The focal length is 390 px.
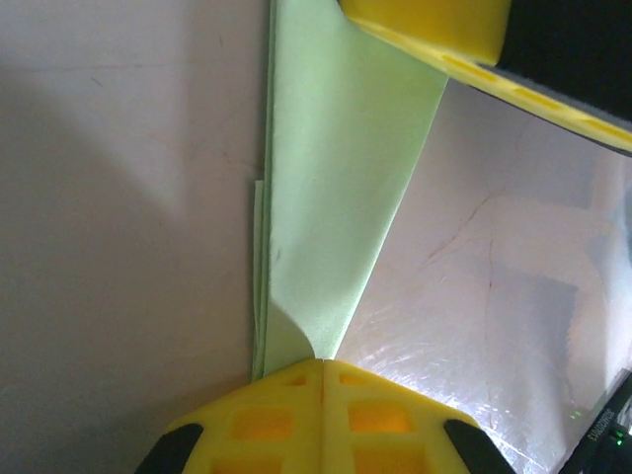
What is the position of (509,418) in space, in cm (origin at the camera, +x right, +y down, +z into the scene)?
(9.6, 9.0, 19.1)

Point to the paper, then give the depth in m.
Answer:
[336, 178], 0.084 m

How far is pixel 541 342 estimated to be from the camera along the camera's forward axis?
19.6cm

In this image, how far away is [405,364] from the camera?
4.75 inches

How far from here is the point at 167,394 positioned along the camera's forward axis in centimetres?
7.2

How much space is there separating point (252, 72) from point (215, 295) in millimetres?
41

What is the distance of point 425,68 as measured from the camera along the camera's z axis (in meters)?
0.092

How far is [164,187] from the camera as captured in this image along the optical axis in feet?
0.208

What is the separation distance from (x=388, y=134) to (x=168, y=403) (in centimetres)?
7.3

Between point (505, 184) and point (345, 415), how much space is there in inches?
4.07

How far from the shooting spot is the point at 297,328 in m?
0.088

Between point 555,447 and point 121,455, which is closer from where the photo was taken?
point 121,455

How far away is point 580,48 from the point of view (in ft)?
0.148

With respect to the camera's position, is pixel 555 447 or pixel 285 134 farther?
pixel 555 447

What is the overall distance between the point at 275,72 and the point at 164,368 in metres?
0.057

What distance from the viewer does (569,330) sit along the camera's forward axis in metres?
0.220

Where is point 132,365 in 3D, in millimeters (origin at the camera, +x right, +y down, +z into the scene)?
(-32, 22, 67)
